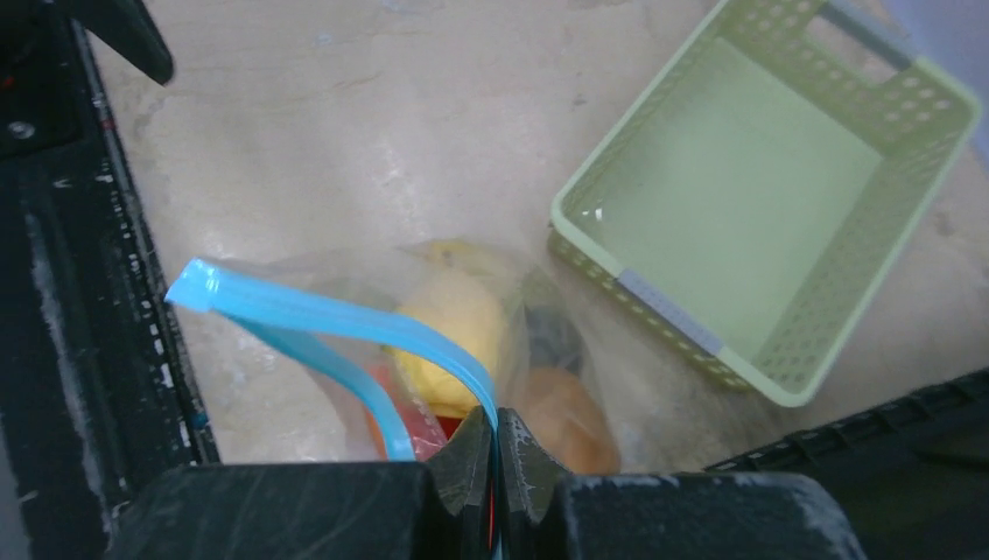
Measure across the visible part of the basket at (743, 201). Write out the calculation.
Actual span ≈ 29.1 cm
Edges: (655, 332), (889, 33)
Span in pixels = √((889 − 655)² + (332 − 33)²) = 380 px
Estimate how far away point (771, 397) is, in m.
0.321
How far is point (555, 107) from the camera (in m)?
0.443
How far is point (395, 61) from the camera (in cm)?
44.1
